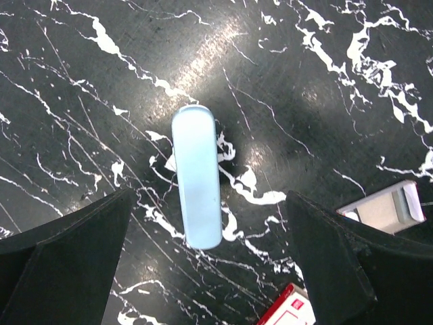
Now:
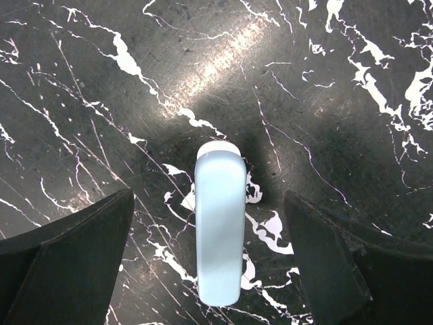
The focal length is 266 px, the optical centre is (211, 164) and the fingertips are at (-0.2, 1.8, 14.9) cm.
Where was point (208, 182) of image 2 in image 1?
[182, 132]
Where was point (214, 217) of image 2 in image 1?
[191, 166]
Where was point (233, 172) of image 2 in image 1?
[204, 121]
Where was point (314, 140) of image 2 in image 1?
[275, 99]
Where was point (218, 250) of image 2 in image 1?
[198, 194]
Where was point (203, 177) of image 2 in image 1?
[176, 128]
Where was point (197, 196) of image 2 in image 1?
[175, 149]
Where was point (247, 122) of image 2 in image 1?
[216, 88]
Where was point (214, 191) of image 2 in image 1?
[189, 141]
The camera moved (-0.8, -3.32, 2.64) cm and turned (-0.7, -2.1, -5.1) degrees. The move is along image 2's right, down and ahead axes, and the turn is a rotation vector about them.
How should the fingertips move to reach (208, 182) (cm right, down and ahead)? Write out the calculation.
In image 1: (182, 132)
Lens distortion: small
With the camera's turn undone = (182, 132) rotated by (0.7, 2.1, 5.1) degrees = (195, 127)
Parallax in y = 127 − 182 = -55 px
Pixels from centre = 127 − 164 = -37 px
Depth = (focal length × move down − pixels from centre × move ahead) ÷ parallax = (266 × (-3.32) − (-37) × 2.64) ÷ (-55) = (-883.12 − (-97.68)) ÷ (-55) = -785.44 ÷ (-55) = 14.3 cm
Right of the camera = (x − centre x) × depth ÷ focal length = (208 − 211) × 14.3 ÷ 266 = -0.2 cm
Down from the camera = (y − centre y) × depth ÷ focal length = (182 − 164) × 14.3 ÷ 266 = 1.0 cm
Offset = (right, down, depth) − fingertips = (-0.2, 1.0, 14.3) − (-0.2, 1.8, 14.9) = (0.0, -0.8, -0.6) cm
Between the fingers? maybe
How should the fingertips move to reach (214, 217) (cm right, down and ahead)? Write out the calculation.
In image 1: (191, 166)
Lens distortion: small
With the camera's turn undone = (191, 166) rotated by (0.7, 2.1, 5.1) degrees = (201, 161)
Parallax in y = 161 − 217 = -56 px
Pixels from centre = 161 − 164 = -3 px
Depth = (focal length × move down − pixels from centre × move ahead) ÷ parallax = (266 × (-3.32) − (-3) × 2.64) ÷ (-56) = (-883.12 − (-7.92)) ÷ (-56) = -875.2 ÷ (-56) = 15.6 cm
Right of the camera = (x − centre x) × depth ÷ focal length = (214 − 211) × 15.6 ÷ 266 = 0.2 cm
Down from the camera = (y − centre y) × depth ÷ focal length = (217 − 164) × 15.6 ÷ 266 = 3.1 cm
Offset = (right, down, depth) − fingertips = (0.2, 3.1, 15.6) − (-0.2, 1.8, 14.9) = (0.4, 1.3, 0.7) cm
Between the fingers? maybe
